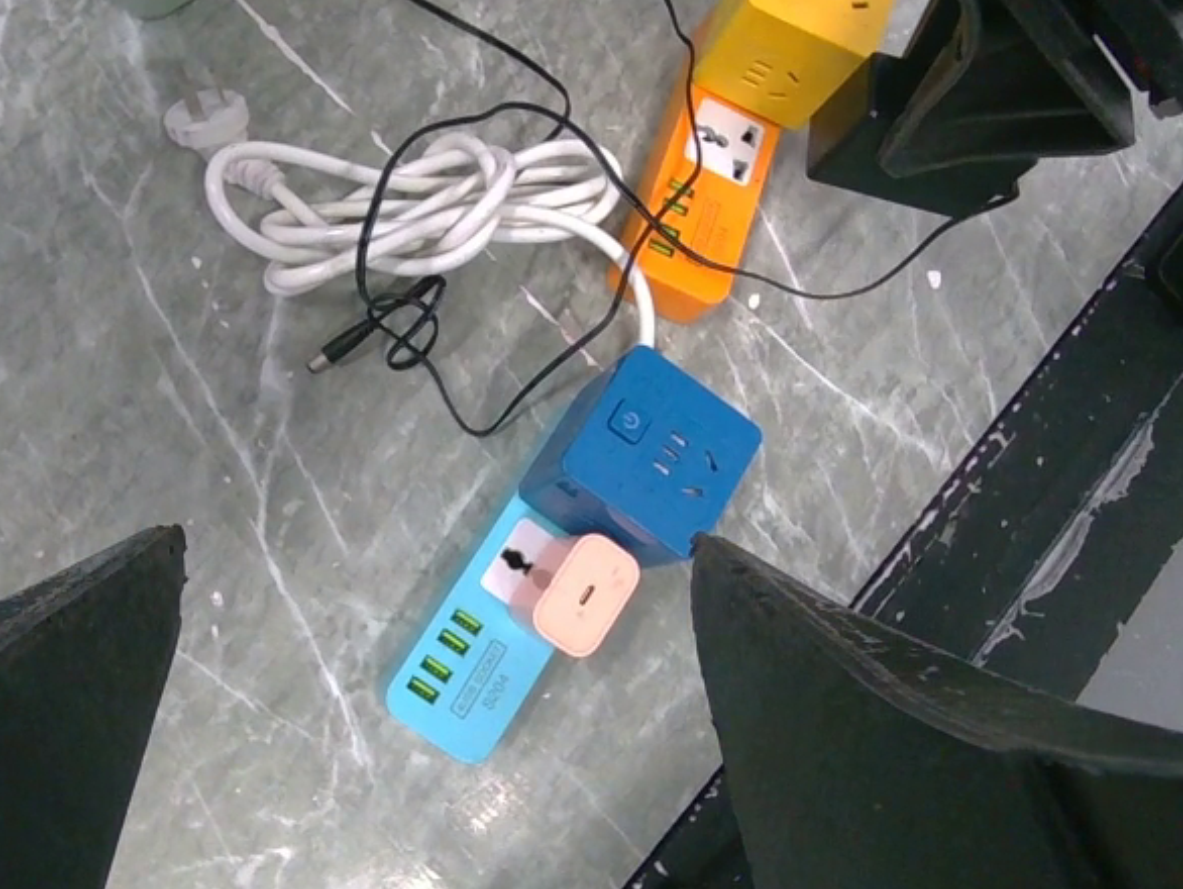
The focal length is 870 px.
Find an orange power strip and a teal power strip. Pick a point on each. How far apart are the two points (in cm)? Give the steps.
Orange power strip: pixel (707, 219), depth ≈ 39.6 cm
Teal power strip: pixel (475, 661), depth ≈ 34.6 cm
Gap in the image plane ≈ 21.6 cm
Depth gap = 39.6 - 34.6 = 5.0 cm
Straight-line distance = √(gap in the image plane² + depth gap²) = √(21.6² + 5.0²) = 22.2 cm
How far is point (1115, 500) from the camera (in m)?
0.450
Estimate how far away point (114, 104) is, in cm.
38.1
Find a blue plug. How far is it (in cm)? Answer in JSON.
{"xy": [647, 451], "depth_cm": 30.8}
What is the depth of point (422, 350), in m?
0.391
